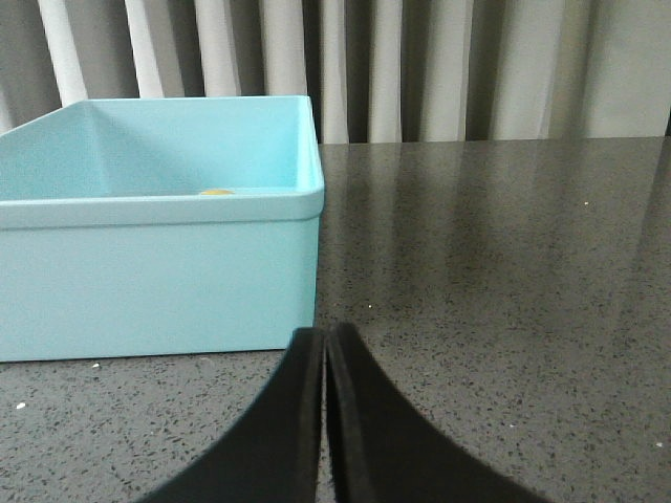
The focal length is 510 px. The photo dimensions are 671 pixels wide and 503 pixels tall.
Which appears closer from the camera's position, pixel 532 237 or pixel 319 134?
pixel 532 237

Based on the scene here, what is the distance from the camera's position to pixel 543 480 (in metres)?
0.230

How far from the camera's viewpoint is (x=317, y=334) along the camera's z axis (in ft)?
0.353

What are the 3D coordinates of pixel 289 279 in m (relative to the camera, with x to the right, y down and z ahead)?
(-0.025, 0.028, 0.282)

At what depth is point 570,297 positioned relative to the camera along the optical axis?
365 mm

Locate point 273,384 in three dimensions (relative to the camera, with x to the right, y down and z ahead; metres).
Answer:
(-0.011, 0.026, 0.087)

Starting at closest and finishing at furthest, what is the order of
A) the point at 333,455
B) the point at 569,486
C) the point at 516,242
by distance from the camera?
the point at 333,455
the point at 569,486
the point at 516,242

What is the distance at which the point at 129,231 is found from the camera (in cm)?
26.5

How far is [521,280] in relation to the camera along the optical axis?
1.273 ft

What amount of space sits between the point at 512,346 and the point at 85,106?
0.466 m

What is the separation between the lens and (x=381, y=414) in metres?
0.077

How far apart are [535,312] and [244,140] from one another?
0.348 m

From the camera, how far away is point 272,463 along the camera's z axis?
0.216 feet

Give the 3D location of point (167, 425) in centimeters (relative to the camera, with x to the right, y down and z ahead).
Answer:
(-8.5, 9.9, 26.0)

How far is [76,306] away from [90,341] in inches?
0.99

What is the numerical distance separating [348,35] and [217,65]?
192 millimetres

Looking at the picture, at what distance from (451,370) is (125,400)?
0.592ft

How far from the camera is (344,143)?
783 mm

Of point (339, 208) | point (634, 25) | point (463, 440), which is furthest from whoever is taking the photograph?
point (634, 25)

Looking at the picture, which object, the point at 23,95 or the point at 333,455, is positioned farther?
the point at 23,95

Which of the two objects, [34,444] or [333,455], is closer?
[333,455]

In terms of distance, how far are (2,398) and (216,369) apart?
4.47 inches

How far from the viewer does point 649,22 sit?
71.1 cm
